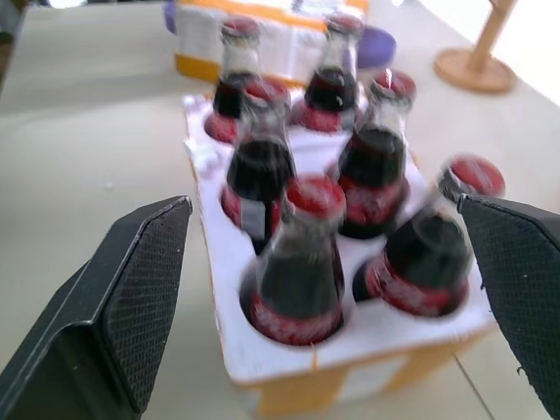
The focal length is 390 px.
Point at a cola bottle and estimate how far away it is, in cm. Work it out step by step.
Position in the image: (241, 31)
Edge pixels: (225, 142), (246, 17)
Apparent size = √((246 - 225)² + (142 - 17)²) = 127 px
True size ≈ 10.2 cm
Distance = focal length × true size / apparent size = 390 × 10.2 / 127 = 31.3 cm
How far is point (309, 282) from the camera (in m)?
0.179
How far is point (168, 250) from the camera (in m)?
0.085
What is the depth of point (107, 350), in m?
0.059
